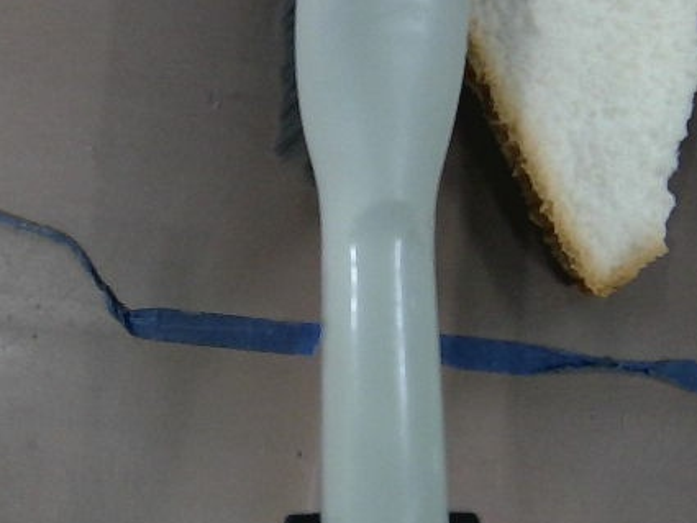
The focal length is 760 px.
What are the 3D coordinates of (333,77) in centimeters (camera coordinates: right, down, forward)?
(-0.3, -3.7, 15.6)

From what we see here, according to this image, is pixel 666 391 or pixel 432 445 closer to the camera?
pixel 432 445

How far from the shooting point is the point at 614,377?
232 mm

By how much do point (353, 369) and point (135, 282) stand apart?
0.10 metres

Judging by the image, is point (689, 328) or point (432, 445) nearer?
point (432, 445)

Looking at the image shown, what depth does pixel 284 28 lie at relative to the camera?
0.23 meters

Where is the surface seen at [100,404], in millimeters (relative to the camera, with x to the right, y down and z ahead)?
(-75, 43, 228)

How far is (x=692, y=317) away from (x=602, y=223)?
0.05m

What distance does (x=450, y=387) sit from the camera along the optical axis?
0.757ft

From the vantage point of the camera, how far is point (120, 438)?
0.23 metres

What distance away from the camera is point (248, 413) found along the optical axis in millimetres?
229

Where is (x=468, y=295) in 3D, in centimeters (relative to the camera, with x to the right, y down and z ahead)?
(3.6, 1.0, 23.0)

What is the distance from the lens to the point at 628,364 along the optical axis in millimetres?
232

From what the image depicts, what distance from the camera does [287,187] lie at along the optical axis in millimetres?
227

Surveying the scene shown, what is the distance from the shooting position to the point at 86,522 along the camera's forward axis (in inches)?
9.01

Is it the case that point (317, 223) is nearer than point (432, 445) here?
No

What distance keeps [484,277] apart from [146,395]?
10.8 cm

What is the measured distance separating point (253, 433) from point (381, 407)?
0.317 ft

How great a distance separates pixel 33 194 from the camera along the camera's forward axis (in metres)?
0.23

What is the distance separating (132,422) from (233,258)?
0.06 meters

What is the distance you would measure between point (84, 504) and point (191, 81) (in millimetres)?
132
